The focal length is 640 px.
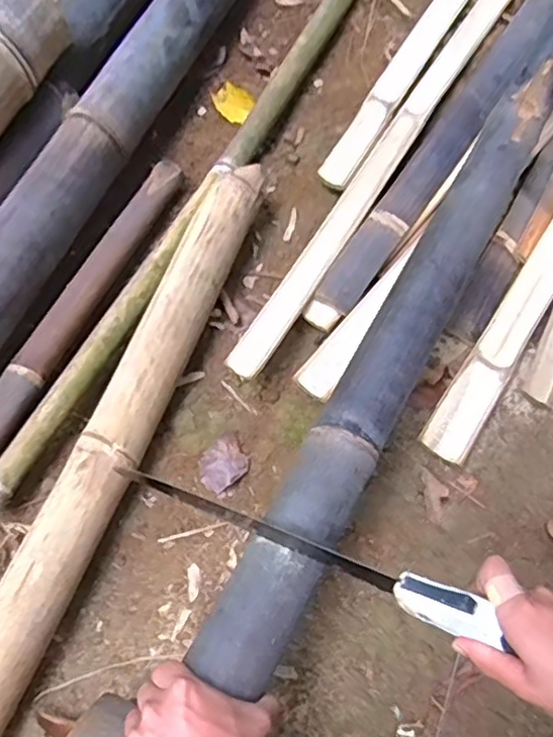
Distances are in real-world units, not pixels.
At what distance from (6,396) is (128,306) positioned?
16.8 centimetres

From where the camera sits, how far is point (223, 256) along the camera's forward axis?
787mm

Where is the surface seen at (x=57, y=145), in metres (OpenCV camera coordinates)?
(-0.247, -0.242, 0.833)

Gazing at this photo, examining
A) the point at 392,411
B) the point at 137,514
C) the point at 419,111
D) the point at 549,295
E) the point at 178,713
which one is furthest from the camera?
the point at 419,111

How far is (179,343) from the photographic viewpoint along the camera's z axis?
751 mm

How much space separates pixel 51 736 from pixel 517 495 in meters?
0.542

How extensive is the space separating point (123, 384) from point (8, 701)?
0.329 meters

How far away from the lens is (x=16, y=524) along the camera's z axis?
0.712 m

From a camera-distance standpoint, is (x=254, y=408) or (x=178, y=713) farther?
(x=254, y=408)

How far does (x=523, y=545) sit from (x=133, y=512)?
431 mm

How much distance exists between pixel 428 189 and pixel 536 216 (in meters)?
0.151

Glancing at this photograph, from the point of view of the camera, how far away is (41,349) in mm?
762

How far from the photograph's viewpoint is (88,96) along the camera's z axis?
89.1 cm

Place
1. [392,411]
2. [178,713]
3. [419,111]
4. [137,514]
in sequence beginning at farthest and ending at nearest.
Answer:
[419,111], [137,514], [392,411], [178,713]

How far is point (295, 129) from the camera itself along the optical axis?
98.7 cm

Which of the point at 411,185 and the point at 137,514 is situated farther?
the point at 411,185

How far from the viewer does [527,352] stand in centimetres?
78.0

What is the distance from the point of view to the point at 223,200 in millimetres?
811

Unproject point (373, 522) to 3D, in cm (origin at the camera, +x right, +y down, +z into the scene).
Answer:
(10.7, 17.1, 67.4)

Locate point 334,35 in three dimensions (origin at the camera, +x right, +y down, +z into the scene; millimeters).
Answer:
(92, -467, 1047)

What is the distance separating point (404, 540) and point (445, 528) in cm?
4.8

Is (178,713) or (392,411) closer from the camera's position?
(178,713)

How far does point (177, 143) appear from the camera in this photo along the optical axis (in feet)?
3.292
